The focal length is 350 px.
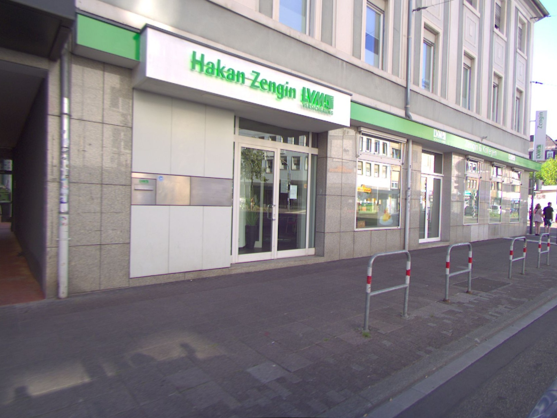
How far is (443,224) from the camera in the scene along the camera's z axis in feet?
40.6

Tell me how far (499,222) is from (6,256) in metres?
17.3

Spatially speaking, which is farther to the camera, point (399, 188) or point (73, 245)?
point (399, 188)

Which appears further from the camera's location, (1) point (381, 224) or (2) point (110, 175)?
(1) point (381, 224)

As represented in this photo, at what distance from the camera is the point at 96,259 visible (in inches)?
205

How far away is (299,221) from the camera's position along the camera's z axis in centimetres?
941

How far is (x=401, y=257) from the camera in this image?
8.85 metres

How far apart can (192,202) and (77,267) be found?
194cm

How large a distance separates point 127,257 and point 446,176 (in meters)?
11.0

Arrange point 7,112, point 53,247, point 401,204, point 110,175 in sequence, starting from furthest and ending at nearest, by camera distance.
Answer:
point 401,204 → point 7,112 → point 110,175 → point 53,247

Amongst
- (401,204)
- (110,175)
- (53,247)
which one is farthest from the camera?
(401,204)

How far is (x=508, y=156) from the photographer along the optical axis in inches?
560

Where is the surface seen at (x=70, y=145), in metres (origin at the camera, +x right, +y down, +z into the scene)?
(-2.90, -0.85, 4.92)

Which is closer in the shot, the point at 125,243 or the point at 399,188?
the point at 125,243

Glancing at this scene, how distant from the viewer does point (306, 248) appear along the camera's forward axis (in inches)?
324

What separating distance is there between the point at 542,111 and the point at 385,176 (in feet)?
42.4

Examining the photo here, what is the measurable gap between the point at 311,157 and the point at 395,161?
309cm

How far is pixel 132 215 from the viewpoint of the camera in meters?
5.51

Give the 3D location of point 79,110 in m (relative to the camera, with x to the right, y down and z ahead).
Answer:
(-2.81, -1.35, 4.98)

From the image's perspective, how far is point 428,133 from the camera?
33.3 ft

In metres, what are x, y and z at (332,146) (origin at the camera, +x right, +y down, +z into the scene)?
(1.30, -1.44, 8.19)

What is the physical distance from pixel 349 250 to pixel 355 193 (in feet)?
4.60

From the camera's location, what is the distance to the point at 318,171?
27.4 feet
